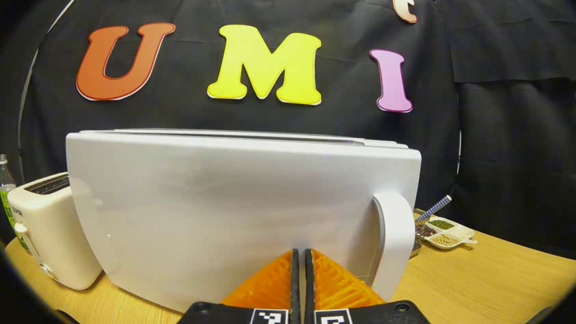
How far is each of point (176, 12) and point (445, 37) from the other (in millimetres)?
1251

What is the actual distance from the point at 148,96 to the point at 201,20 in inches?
12.32

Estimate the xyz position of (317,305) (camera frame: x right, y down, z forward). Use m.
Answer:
(0.011, 0.073, 0.077)

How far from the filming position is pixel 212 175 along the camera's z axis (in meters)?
0.126

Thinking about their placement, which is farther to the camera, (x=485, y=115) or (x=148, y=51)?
(x=485, y=115)

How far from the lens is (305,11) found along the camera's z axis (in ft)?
1.994

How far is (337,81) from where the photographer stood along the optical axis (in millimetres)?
652

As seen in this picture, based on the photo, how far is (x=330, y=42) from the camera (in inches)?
25.26

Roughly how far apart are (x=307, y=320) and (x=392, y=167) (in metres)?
0.122

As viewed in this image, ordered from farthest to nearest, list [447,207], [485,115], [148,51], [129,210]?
[447,207], [485,115], [148,51], [129,210]

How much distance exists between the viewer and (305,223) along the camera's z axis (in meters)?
0.137

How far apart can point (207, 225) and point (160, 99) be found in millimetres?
538

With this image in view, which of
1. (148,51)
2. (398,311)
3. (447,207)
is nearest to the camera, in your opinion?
(398,311)

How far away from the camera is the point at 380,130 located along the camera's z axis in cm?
69.3

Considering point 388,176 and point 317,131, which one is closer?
point 388,176

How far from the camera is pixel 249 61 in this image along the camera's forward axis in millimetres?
578

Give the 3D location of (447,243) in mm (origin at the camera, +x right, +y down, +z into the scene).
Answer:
(338, 205, 349)

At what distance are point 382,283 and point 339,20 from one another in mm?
885

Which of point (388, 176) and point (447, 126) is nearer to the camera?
point (388, 176)

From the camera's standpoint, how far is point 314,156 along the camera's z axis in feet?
0.431

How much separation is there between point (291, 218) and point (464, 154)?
3.423ft

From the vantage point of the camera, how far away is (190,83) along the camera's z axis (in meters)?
0.532

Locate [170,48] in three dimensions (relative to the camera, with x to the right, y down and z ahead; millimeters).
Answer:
(-358, -373, 493)
